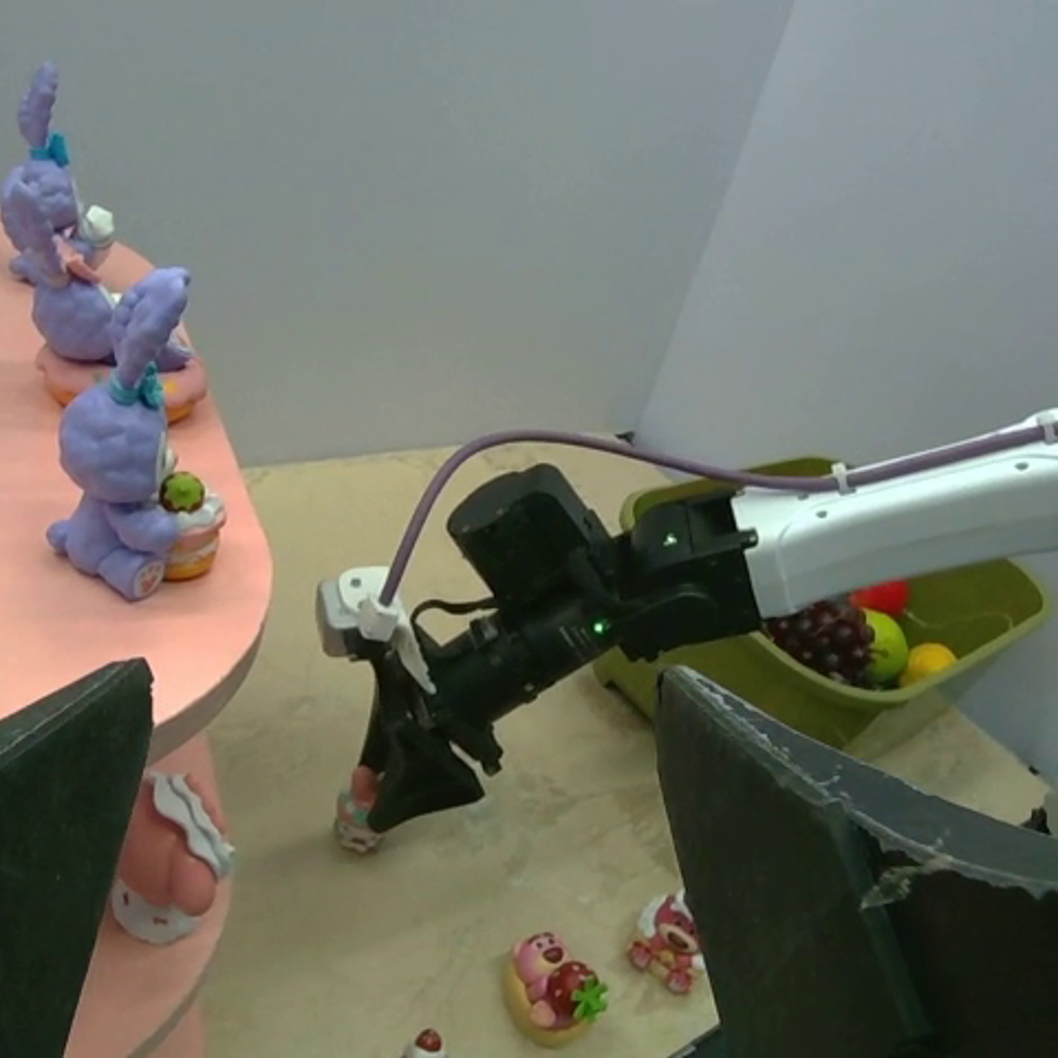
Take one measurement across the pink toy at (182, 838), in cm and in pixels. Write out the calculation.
True span ≈ 6.6 cm
Edge pixels: (151, 943), (200, 780)
Span in pixels = √((200 − 151)² + (943 − 780)²) = 170 px
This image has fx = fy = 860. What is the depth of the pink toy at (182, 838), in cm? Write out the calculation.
Distance from the camera = focal length × true span / span in pixels = 860 × 6.6 / 170 = 33.4 cm
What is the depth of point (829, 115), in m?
0.970
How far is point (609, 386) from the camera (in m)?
1.212
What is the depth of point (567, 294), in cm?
107.1
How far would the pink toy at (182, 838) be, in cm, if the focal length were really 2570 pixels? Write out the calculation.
Distance from the camera = focal length × true span / span in pixels = 2570 × 6.6 / 170 = 99.8 cm
